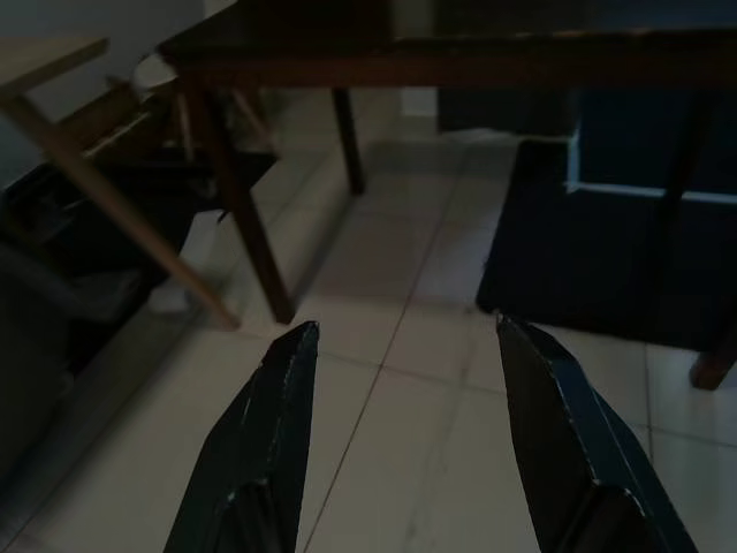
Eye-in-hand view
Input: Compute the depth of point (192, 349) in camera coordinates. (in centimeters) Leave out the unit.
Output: 106.6
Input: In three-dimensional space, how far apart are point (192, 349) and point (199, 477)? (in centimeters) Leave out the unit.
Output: 107.3
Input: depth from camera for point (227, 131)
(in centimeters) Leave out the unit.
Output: 83.3
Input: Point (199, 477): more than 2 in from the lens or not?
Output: yes
